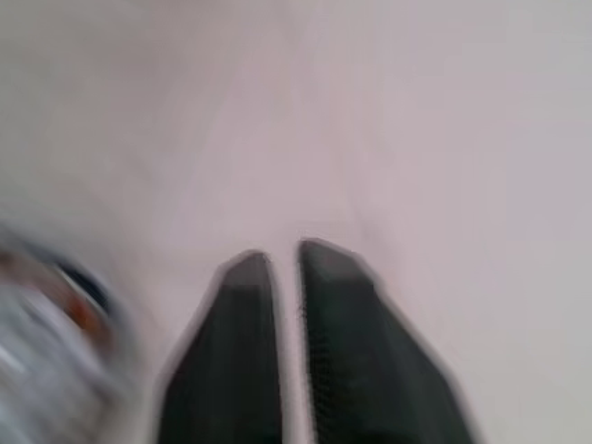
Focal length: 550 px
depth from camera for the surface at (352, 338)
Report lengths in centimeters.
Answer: approximately 7.2 centimeters
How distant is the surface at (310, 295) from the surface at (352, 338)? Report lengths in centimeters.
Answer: approximately 1.1 centimeters
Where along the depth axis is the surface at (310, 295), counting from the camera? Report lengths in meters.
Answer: approximately 0.081 meters
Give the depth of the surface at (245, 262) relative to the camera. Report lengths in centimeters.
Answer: approximately 9.2 centimeters
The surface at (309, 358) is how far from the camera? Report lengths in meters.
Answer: approximately 0.076 meters
